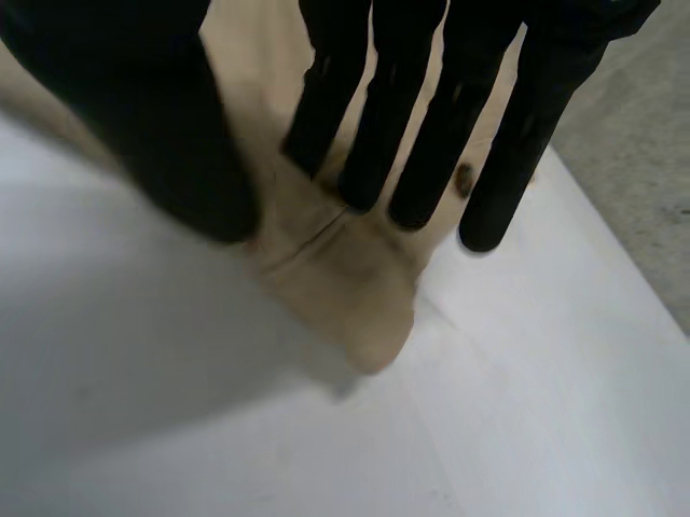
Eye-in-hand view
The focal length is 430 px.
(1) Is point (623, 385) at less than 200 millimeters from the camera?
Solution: No
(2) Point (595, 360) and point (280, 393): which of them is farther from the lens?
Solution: Point (595, 360)
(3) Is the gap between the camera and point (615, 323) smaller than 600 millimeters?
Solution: Yes
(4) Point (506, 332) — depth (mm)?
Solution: 227 millimeters
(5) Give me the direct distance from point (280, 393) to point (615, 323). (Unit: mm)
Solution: 337 millimeters
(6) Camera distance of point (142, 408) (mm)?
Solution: 110 millimeters
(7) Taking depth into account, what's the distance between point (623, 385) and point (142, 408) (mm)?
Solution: 313 millimeters
